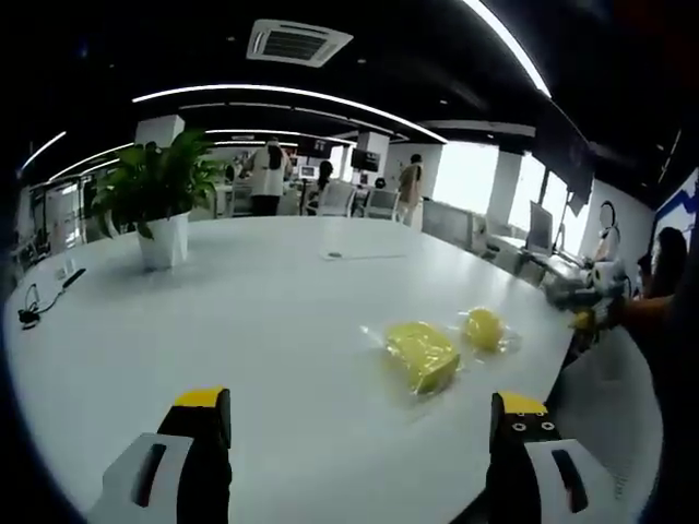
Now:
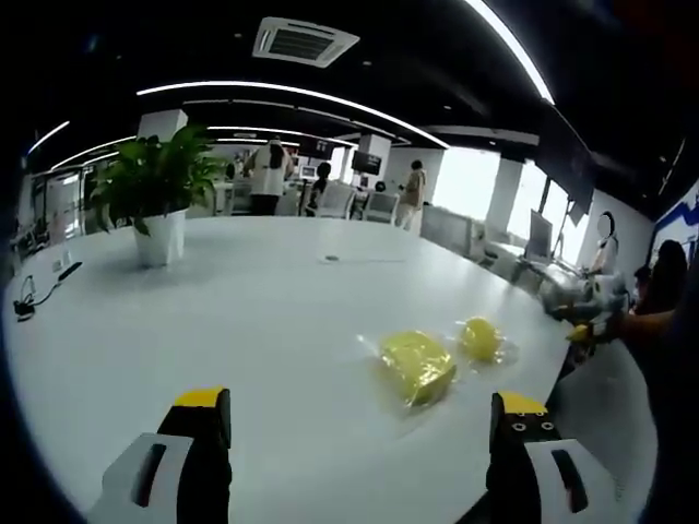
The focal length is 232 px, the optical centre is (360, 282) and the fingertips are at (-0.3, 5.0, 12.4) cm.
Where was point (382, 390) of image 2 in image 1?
[387, 380]
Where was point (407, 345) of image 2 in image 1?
[411, 335]
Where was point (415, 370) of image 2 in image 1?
[420, 359]
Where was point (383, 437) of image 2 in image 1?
[387, 429]
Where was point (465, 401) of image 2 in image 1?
[470, 390]
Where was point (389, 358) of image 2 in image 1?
[394, 348]
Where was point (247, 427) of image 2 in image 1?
[248, 425]
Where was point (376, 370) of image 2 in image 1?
[380, 361]
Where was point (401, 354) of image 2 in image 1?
[406, 344]
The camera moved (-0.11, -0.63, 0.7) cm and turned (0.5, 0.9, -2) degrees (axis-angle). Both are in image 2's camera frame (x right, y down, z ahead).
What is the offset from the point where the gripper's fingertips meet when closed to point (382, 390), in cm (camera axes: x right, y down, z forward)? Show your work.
Match in image 1: (387, 380)
Lens distortion: small
Corrected for the turn = (387, 380) rotated by (-0.5, -0.9, 2) degrees = (380, 383)
Parallax in y = 383 - 390 = -7 px, too small to triangulate
Estimated depth ≈ 26.2 cm
Right of the camera ≈ 2.7 cm
Down from the camera ≈ 13.3 cm
From the fingertips = (right, down, depth) - fingertips = (2.7, 13.3, 26.2) - (-0.3, 5.0, 12.4) = (3.0, 8.3, 13.8) cm
Between the fingers? no
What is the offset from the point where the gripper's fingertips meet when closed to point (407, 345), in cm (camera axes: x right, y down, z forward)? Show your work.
Match in image 1: (411, 335)
Lens distortion: small
Corrected for the turn = (411, 335) rotated by (-0.5, -0.9, 2) degrees = (405, 339)
Parallax in y = 339 - 345 = -6 px, too small to triangulate
Estimated depth ≈ 29.1 cm
Right of the camera ≈ 6.2 cm
Down from the camera ≈ 8.3 cm
From the fingertips = (right, down, depth) - fingertips = (6.2, 8.3, 29.1) - (-0.3, 5.0, 12.4) = (6.5, 3.3, 16.7) cm
Between the fingers? no
